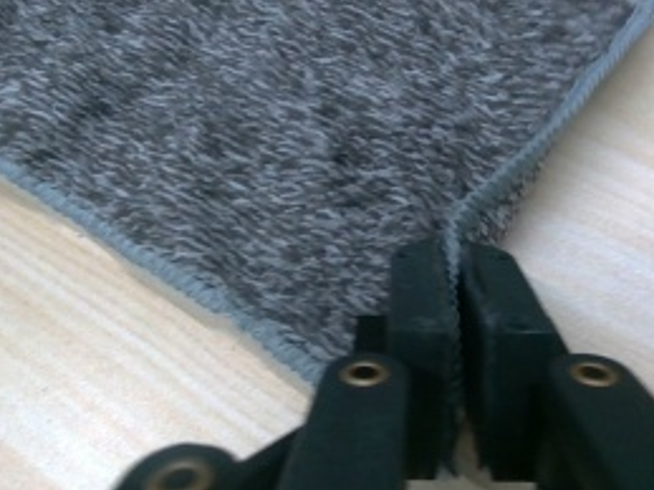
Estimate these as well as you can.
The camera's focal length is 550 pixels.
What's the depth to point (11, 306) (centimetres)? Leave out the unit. 14.1
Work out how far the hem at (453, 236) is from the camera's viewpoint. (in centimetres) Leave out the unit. 9.6
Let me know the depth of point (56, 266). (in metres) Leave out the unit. 0.143
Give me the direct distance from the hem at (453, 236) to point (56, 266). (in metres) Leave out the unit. 0.100
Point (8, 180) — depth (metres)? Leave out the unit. 0.144
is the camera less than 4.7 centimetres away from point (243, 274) Nope
